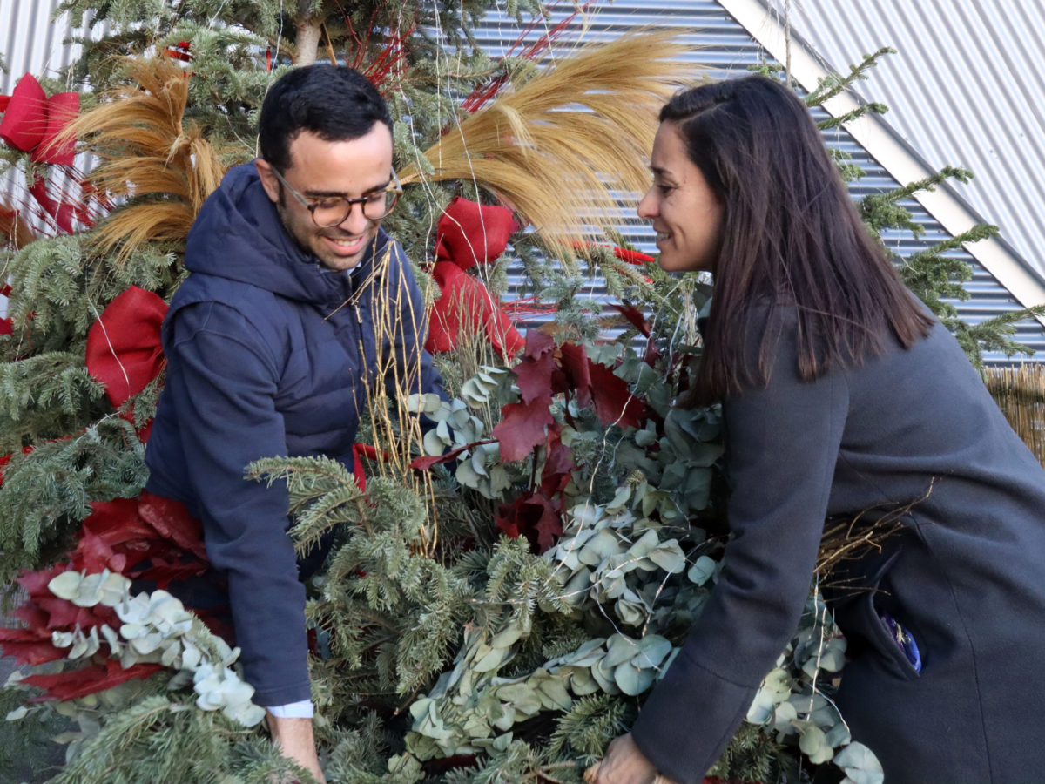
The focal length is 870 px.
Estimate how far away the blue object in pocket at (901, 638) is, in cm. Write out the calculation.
Edges: (883, 612), (920, 672)
Actual size ≈ 8.6 cm
Apparent size = √((920 − 883)² + (672 − 612)²) = 70 px
Distance = focal length × actual size ÷ apparent size = 870 × 8.6 ÷ 70 = 106.9 cm
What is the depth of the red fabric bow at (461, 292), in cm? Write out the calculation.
Edges: (459, 196), (446, 351)
Actual size ≈ 35.4 cm
Apparent size = √((459 − 446)² + (351 − 196)²) = 156 px
Distance = focal length × actual size ÷ apparent size = 870 × 35.4 ÷ 156 = 197.4 cm
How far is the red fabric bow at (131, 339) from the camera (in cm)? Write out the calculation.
Edges: (125, 290), (124, 402)
Actual size ≈ 24.2 cm
Apparent size = √((125 − 124)² + (402 − 290)²) = 112 px
Distance = focal length × actual size ÷ apparent size = 870 × 24.2 ÷ 112 = 188.0 cm
